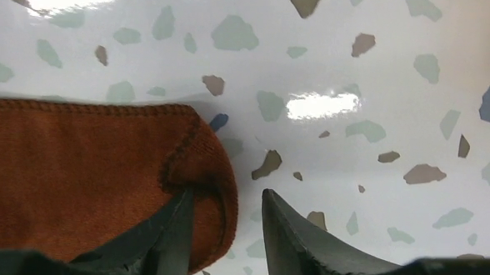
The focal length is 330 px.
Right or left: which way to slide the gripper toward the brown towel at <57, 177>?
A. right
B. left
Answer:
B. left
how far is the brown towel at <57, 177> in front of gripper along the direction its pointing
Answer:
0.7 in
